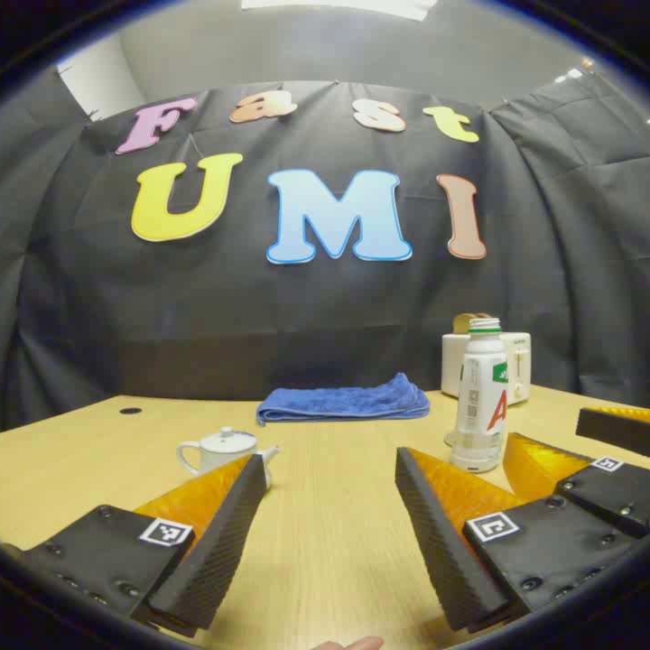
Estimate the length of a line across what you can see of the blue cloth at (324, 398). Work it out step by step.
Actual size: about 36.3 cm
Edge pixels: (262, 402), (424, 394)
Size in the image = sqrt((424 - 262)^2 + (402 - 394)^2) = 162 px
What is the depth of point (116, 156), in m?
0.698
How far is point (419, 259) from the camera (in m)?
0.741
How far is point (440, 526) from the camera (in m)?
0.067
